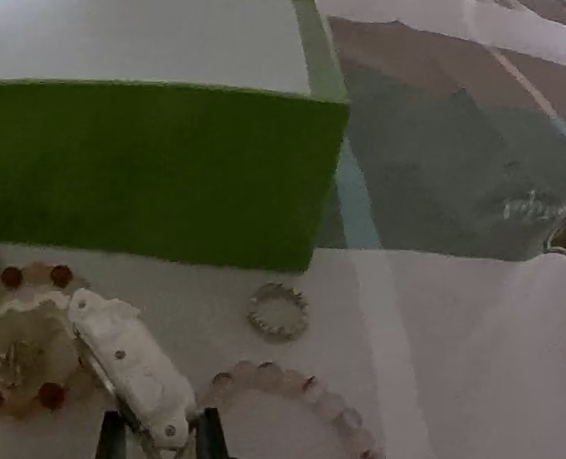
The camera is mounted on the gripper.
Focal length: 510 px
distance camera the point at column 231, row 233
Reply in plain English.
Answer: I'd estimate 17.7 centimeters.
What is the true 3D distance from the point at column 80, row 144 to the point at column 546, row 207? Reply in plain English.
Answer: I'd say 24.4 centimeters.
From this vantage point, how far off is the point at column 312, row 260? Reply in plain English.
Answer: I'd say 20.1 centimeters.
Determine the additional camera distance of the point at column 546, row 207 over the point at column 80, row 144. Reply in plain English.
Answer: That's about 11.7 centimeters.
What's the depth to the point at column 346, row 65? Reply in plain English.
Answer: It's roughly 34.2 centimeters from the lens.
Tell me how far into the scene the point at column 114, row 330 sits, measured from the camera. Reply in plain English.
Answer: It's about 11.2 centimeters away.
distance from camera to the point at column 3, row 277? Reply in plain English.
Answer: 16.5 centimeters.
